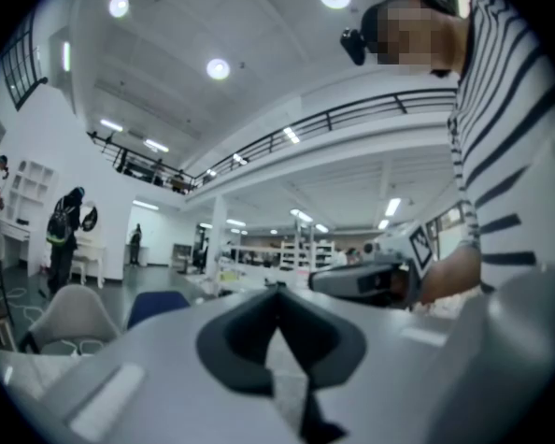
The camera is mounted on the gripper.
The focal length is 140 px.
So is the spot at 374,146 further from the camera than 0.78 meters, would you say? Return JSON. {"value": true}
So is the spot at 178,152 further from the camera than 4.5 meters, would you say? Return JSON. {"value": true}
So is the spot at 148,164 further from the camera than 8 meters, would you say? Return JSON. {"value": false}
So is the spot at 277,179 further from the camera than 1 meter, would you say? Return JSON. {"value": true}
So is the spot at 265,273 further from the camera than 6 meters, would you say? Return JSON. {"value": false}
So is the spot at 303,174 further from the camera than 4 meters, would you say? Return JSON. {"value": false}
